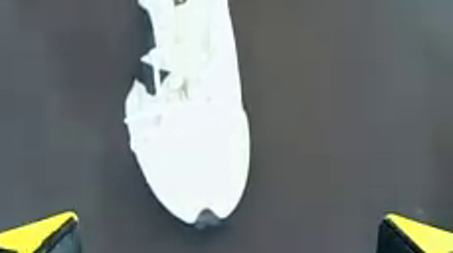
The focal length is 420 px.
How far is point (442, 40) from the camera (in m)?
0.48
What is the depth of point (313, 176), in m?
0.40
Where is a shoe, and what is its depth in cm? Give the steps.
Pixel: (184, 103)
Edge pixels: (140, 73), (235, 57)
Apparent size = sqrt((235 - 140)^2 + (73 - 57)^2) = 96 px
Actual size: about 8.7 cm
Distance = focal length * actual size / apparent size = 420 * 8.7 / 96 = 38.1 cm
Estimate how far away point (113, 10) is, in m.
0.45
